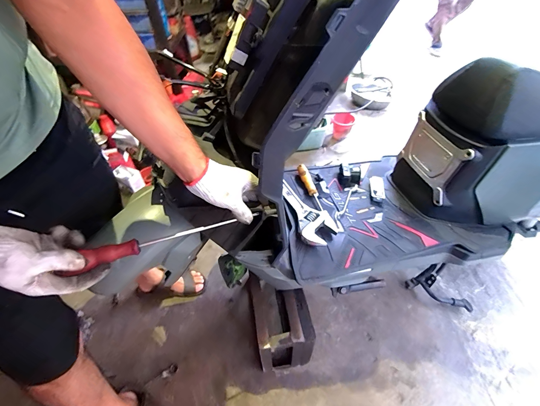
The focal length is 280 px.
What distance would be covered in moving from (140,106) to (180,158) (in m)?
0.081

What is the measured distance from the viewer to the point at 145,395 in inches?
33.64

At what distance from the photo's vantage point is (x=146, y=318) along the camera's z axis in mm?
1067

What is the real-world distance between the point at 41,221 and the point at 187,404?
0.736m

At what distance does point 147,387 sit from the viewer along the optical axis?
891mm

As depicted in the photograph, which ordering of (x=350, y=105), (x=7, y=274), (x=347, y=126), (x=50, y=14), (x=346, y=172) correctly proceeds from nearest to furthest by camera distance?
(x=50, y=14) < (x=7, y=274) < (x=346, y=172) < (x=347, y=126) < (x=350, y=105)

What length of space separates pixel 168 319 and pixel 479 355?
1.142 m

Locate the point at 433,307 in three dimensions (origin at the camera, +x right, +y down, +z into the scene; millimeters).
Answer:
(638, 408, 1073)

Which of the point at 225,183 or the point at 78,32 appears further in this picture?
the point at 225,183

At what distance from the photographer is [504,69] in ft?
2.019

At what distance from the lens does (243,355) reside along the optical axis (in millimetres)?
966

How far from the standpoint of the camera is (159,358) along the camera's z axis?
0.969 metres

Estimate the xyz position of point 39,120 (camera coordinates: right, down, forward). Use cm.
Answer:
(-38.4, -13.8, 45.9)

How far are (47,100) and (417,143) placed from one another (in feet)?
2.892

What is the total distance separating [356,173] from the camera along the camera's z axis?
0.875 m

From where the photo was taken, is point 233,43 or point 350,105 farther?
point 350,105

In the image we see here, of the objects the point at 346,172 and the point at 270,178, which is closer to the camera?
the point at 270,178

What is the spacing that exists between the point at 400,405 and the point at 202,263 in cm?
88.3

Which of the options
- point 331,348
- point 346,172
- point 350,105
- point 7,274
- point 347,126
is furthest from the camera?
point 350,105

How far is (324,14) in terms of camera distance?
348 mm

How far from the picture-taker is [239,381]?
90.5 cm

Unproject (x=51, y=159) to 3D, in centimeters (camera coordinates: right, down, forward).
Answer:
(-38.3, -7.7, 48.3)

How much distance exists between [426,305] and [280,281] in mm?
741
